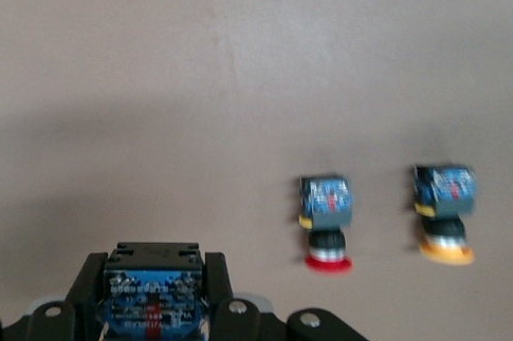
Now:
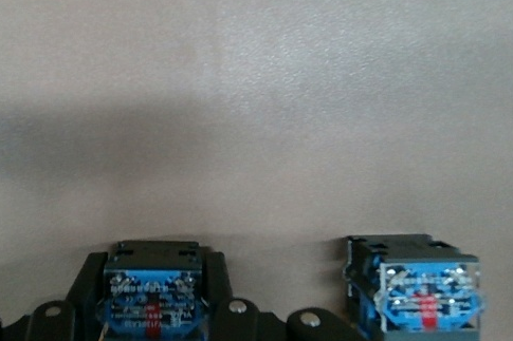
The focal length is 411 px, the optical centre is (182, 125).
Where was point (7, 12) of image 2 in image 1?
[142, 78]
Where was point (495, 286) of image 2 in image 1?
[370, 195]
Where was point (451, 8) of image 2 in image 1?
[344, 68]
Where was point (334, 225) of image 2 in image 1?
[295, 170]
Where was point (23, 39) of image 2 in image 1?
[149, 91]
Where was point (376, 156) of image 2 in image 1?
[313, 137]
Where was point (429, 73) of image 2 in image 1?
[336, 98]
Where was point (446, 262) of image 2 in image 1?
[340, 180]
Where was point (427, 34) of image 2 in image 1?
[334, 80]
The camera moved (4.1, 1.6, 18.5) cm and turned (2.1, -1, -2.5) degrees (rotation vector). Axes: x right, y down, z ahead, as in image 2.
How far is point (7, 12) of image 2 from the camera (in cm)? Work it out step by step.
Same point in image 1: (142, 78)
Lens distortion: small
Without the rotation = (142, 78) rotated by (-2.1, 1, 2.5) degrees = (151, 92)
Shift in x = 151 - 7 = 144 px
Pixels from centre = 151 - 182 = -31 px
Depth = (focal length * move right - pixels from centre * move ahead) / shift = (411 * 4.1 - (-31) * 18.5) / 144 = (1685.1 - (-573.5)) / 144 = 2258.6 / 144 = 15.7 cm
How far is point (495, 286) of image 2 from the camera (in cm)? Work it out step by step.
Same point in image 1: (370, 195)
Lens distortion: small
Without the rotation = (370, 195) rotated by (-2.1, 1, 2.5) degrees = (377, 220)
Shift in x = 377 - 495 = -118 px
Pixels from centre = 377 - 182 = 195 px
Depth = (focal length * move right - pixels from centre * move ahead) / shift = (411 * 4.1 - 195 * 18.5) / (-118) = (1685.1 - 3607.5) / (-118) = -1922.4 / (-118) = 16.3 cm
